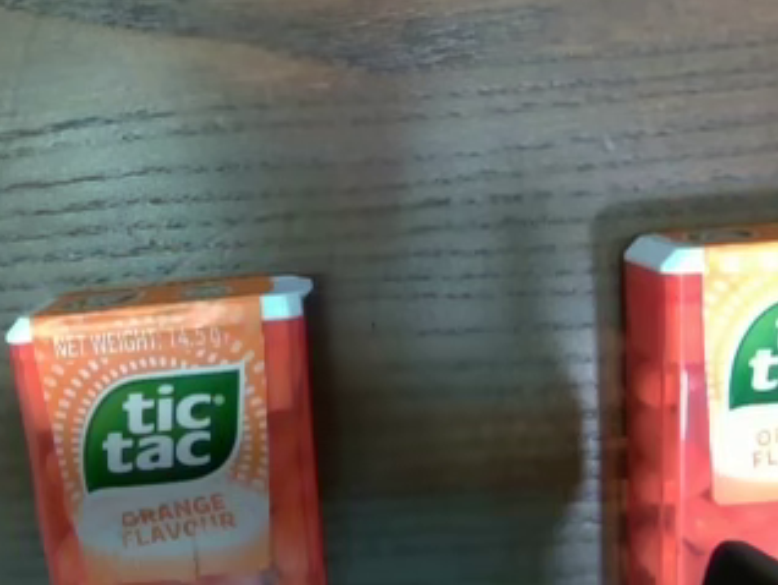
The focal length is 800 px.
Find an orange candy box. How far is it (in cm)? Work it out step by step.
Pixel: (162, 365)
Endpoints: (40, 517), (316, 500)
Size in pixels = sqrt((316 - 40)**2 + (517 - 500)**2) = 277 px
Physical size ~ 3.6 cm
Distance = focal length * physical size / size in pixels = 800 * 3.6 / 277 = 10.4 cm
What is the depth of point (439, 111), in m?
0.11
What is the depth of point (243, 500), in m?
0.10
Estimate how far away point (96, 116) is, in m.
0.11
